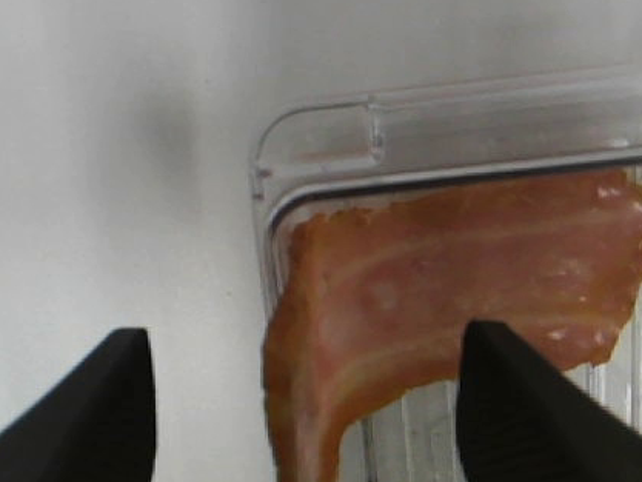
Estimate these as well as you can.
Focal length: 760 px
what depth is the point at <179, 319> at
176 millimetres.
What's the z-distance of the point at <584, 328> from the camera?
177 millimetres.
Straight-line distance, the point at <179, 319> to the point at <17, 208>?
43 millimetres.
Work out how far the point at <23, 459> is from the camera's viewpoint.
81 millimetres.
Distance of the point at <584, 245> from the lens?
168 millimetres.
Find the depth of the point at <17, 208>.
164 millimetres.
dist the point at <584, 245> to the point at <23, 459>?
126 millimetres.
